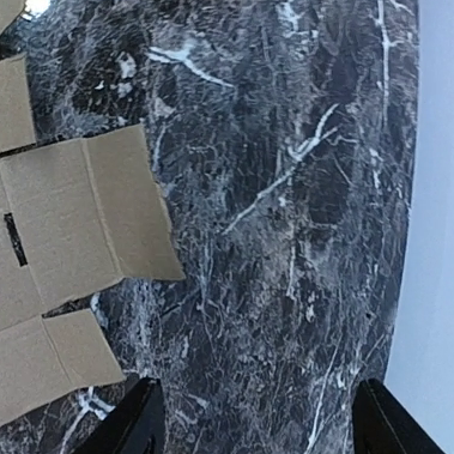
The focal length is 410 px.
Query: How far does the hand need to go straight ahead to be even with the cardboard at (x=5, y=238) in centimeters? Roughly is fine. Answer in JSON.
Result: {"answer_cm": 10}
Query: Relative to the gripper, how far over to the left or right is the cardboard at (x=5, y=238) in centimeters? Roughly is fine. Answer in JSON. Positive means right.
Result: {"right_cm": -14}
